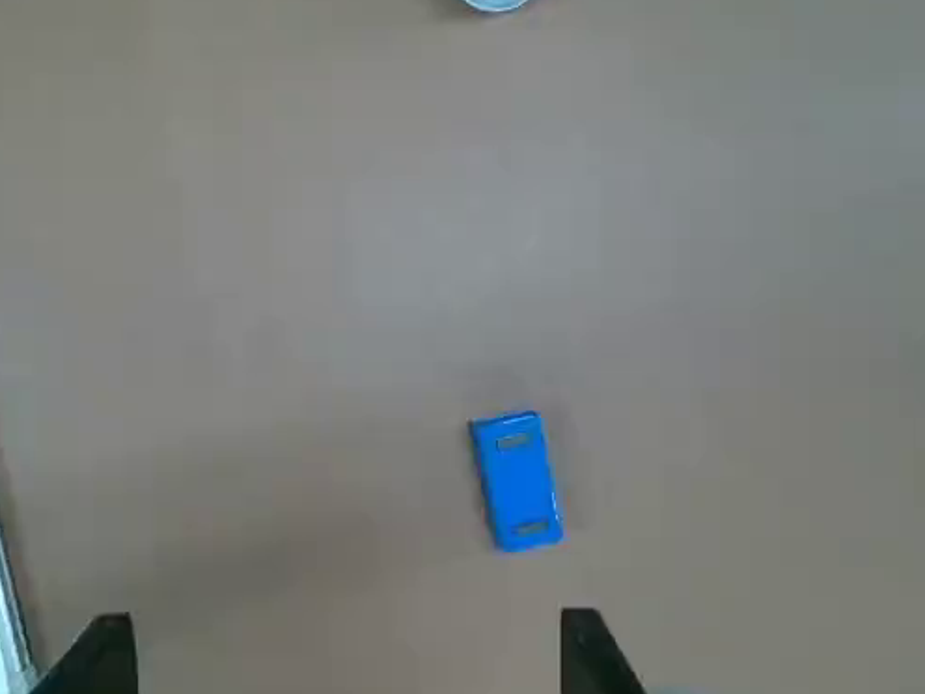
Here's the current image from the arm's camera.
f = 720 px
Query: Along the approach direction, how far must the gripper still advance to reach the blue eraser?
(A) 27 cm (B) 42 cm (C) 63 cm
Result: B
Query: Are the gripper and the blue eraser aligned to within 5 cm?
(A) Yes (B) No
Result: B
